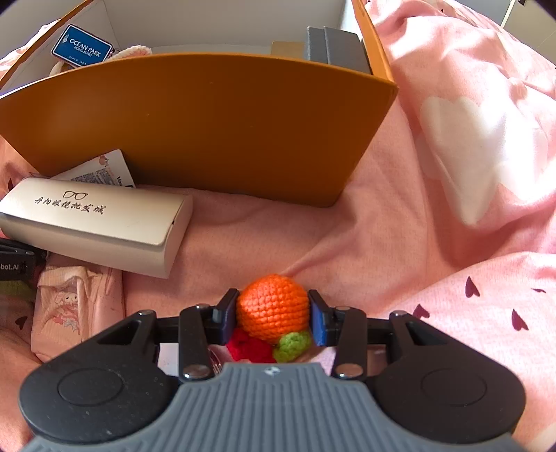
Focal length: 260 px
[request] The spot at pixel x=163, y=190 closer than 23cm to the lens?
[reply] yes
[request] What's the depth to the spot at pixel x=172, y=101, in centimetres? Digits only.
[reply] 10.9
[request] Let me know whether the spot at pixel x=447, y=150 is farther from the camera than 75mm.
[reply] yes
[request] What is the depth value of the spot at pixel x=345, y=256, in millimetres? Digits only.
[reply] 154
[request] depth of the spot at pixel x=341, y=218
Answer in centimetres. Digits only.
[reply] 16.7
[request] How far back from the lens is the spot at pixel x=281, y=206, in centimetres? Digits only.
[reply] 17.7
